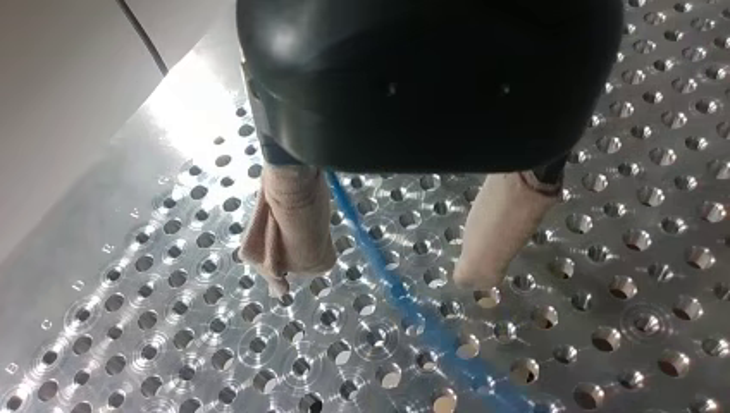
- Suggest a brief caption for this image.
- Gripper above a perforated metal surface
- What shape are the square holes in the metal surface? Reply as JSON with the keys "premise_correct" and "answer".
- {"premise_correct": false, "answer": "The holes are not square; they are round."}
- What's the distance from my viewpoint to the perforated metal desk @ [646, 258] (mm)?
- roughly 181 mm
- Looking at this photo, what's the depth of pixel [236, 138] (mm)?
- roughly 256 mm
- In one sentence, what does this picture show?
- A dark gripper with two cloth-covered fingers hovers over a shiny metal surface full of round holes, with a blue cord-like strand running across it.
